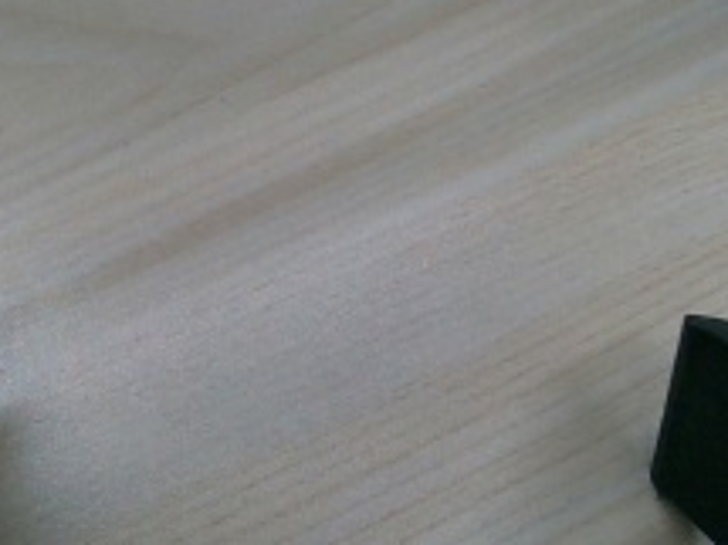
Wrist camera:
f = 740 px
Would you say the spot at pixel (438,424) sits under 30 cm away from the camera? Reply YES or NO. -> YES
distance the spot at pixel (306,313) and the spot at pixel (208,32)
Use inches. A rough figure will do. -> approximately 3 in
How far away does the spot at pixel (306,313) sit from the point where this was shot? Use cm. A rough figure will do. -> approximately 15 cm
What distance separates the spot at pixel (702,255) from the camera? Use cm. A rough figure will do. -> approximately 17 cm
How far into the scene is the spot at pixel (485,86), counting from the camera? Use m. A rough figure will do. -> approximately 0.19 m
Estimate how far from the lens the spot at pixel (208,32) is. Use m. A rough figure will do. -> approximately 0.19 m
